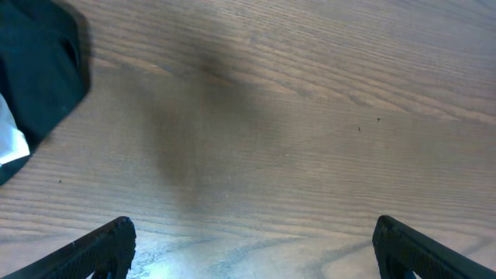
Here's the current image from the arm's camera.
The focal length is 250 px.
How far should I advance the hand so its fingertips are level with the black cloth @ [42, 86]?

I'd say 16.0 centimetres.

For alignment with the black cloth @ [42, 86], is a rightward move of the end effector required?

no

